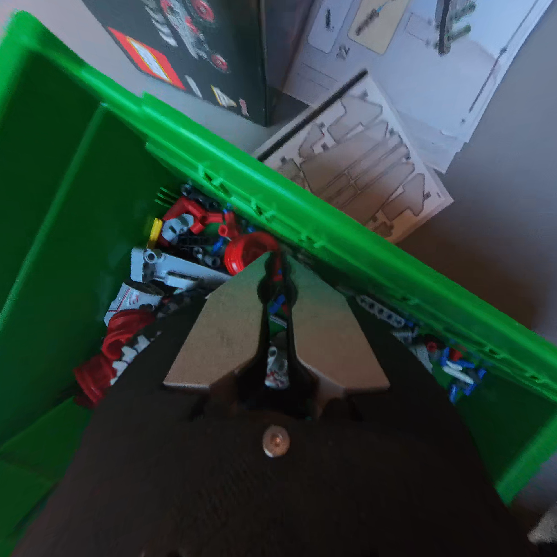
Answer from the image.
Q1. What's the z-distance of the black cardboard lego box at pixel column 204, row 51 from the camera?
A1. approx. 10.4 cm

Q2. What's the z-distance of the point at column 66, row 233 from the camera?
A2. approx. 10.0 cm

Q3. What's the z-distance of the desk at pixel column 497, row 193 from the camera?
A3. approx. 16.4 cm

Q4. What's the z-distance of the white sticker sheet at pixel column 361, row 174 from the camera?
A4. approx. 16.2 cm

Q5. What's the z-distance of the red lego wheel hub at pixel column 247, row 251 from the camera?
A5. approx. 13.9 cm

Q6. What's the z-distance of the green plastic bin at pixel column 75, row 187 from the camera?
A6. approx. 9.3 cm

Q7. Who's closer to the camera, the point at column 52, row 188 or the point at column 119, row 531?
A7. the point at column 119, row 531

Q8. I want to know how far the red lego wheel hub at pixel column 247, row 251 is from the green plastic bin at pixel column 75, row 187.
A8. approx. 8.0 cm

